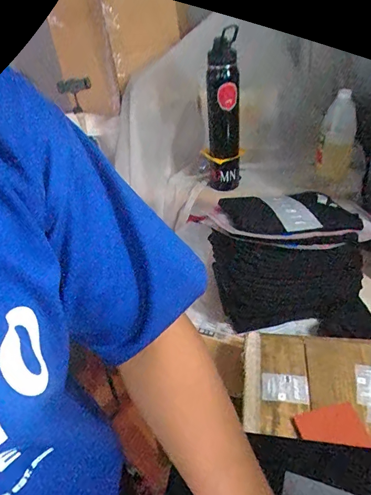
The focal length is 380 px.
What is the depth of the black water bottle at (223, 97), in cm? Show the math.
Edge pixels: (223, 29), (222, 191)
Real span ≈ 41.1 cm
Apparent span = √((223 − 222)² + (191 − 29)²) = 162 px
Distance = focal length × real span ÷ apparent span = 380 × 41.1 ÷ 162 = 96.4 cm
